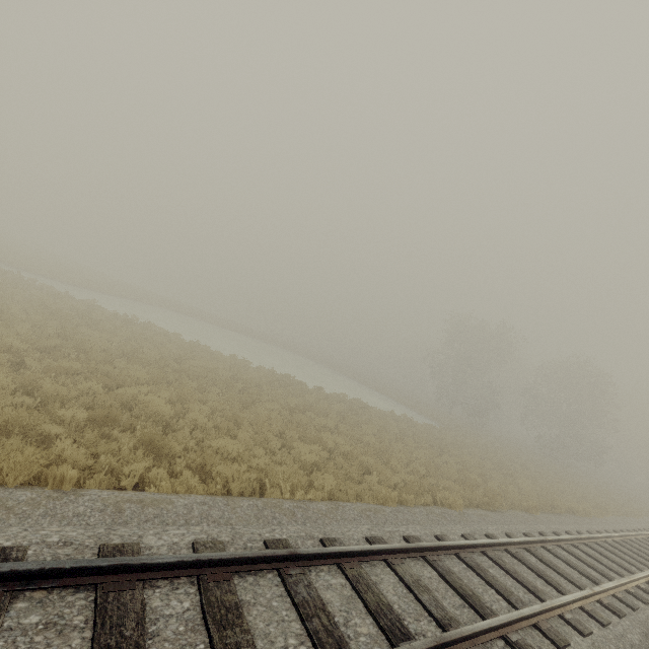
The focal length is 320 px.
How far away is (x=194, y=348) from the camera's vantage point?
19.3m

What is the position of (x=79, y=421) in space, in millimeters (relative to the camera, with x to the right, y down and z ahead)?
(-5259, 2080, 6969)

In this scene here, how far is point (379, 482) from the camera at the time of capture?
33.8ft

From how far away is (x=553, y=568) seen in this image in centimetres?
790

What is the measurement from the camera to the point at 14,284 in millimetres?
16984

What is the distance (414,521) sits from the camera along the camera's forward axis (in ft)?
26.0

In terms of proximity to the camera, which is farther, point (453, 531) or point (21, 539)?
point (453, 531)

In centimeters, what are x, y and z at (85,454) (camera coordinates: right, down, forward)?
(-453, 247, 616)

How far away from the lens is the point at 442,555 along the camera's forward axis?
6.59 metres

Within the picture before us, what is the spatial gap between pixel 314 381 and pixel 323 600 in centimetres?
2660

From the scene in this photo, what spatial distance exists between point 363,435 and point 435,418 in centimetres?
2216

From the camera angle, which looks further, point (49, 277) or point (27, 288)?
point (49, 277)

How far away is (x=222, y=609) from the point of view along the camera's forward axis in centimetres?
354

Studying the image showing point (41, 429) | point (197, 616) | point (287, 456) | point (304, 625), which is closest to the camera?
point (197, 616)

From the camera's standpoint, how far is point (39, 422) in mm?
5984

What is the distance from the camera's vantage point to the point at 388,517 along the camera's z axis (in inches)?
300

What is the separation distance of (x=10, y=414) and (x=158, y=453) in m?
2.70

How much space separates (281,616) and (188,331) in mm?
29898

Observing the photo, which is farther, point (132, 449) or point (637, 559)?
point (637, 559)

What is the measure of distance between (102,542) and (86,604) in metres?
0.83

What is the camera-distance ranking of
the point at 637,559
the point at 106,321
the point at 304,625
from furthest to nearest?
the point at 106,321
the point at 637,559
the point at 304,625
